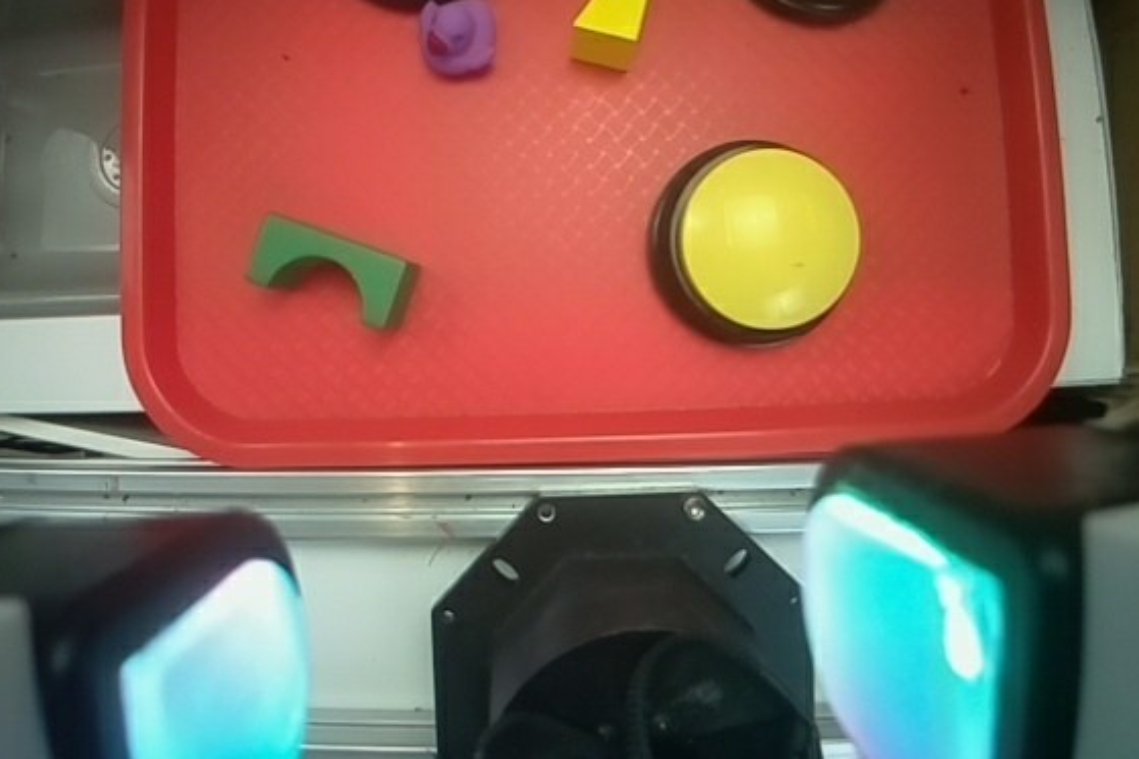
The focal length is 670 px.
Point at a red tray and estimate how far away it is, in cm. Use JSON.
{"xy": [554, 365], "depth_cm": 28.7}
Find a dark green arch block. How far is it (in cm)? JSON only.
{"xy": [342, 251], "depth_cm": 26.1}
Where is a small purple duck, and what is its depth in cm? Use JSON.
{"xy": [460, 37], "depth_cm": 26.9}
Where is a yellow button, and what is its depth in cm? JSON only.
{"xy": [761, 241], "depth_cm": 25.8}
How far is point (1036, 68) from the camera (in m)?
0.28
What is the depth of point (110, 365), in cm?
29.4
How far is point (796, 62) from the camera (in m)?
0.29
